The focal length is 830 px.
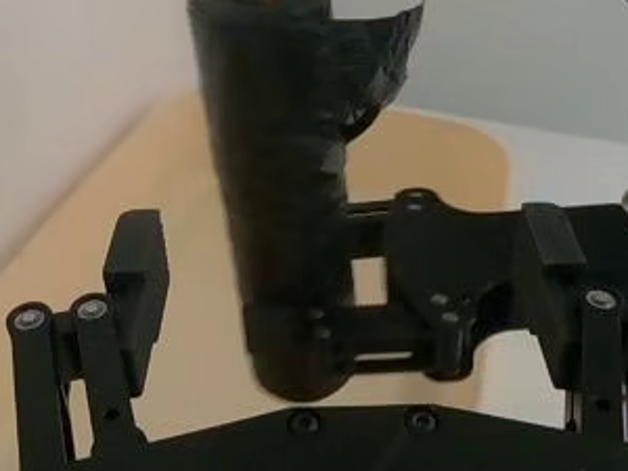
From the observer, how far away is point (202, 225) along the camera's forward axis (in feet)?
2.074

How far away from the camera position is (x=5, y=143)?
1.436 feet

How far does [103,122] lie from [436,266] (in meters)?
0.327

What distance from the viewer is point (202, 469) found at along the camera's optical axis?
11.4 centimetres

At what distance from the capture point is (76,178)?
0.524 m

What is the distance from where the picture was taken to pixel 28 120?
0.454 m

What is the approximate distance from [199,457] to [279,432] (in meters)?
0.011

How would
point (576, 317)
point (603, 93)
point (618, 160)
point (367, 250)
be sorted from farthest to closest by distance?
1. point (603, 93)
2. point (618, 160)
3. point (367, 250)
4. point (576, 317)

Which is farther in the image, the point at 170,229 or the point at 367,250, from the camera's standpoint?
the point at 170,229

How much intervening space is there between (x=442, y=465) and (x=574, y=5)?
0.779 m

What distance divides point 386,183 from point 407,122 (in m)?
0.051

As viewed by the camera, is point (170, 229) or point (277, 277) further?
point (170, 229)

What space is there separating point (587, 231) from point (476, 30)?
58.2 cm

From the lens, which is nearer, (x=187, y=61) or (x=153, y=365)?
(x=153, y=365)

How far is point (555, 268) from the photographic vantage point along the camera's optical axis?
16.0 cm

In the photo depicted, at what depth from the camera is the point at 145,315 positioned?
0.160m

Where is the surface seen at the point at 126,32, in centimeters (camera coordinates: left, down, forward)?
(12.4, -13.5, 53.7)

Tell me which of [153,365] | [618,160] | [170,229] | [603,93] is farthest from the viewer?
[603,93]

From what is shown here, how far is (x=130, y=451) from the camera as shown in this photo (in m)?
0.117

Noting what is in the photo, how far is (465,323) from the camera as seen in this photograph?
26.3 centimetres

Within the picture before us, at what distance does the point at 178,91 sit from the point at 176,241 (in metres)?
0.126

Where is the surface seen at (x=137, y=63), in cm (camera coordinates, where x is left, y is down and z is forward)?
(12.3, -12.0, 56.7)

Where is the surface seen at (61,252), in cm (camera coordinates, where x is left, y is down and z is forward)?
(15.1, 0.9, 49.9)
